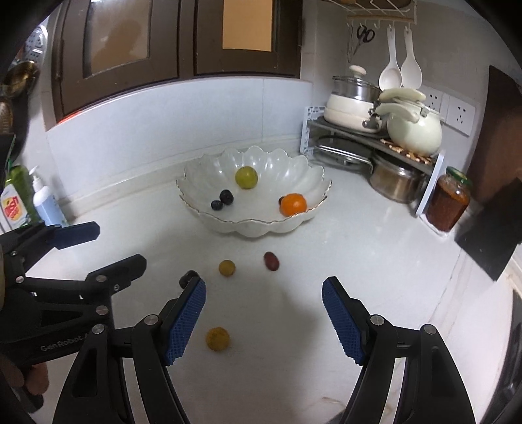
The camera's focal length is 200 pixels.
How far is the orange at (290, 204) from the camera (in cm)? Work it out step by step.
Actual size ≈ 4.7 cm
Edges: (279, 208), (305, 199)
Apparent size = sqrt((305 - 279)^2 + (208 - 199)^2) = 28 px
Distance = focal length * actual size / apparent size = 200 * 4.7 / 28 = 33.6 cm
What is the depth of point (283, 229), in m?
0.298
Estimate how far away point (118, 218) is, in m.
0.355
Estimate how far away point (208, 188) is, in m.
0.408
